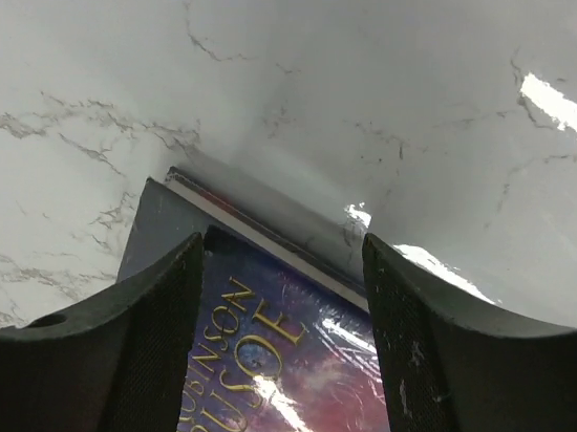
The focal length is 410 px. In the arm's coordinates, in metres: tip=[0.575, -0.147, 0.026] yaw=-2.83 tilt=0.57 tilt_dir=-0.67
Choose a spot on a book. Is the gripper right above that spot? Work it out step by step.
Book: pixel (282, 361)
Spot straight below the gripper: (281, 241)
Offset right in the picture ≈ 0.004 m
Offset up in the picture ≈ -0.046 m
Picture right, in the arm's axes = (cos(yaw), sin(yaw)) = (cos(-2.83), sin(-2.83)) = (-0.952, -0.307)
Picture up, in the arm's axes = (-sin(yaw), cos(yaw)) = (0.307, -0.952)
Move = offset right × picture right + offset up × picture up = 0.004 × (-0.952, -0.307) + (-0.046) × (0.307, -0.952) = (-0.018, 0.043) m
New position = tip + move = (0.575, -0.147) + (-0.018, 0.043) = (0.557, -0.104) m
Length of the move = √((-0.018)² + 0.043²) = 0.047 m
Lined up (within 0.02 m)? 0.047 ≥ 0.02, so no
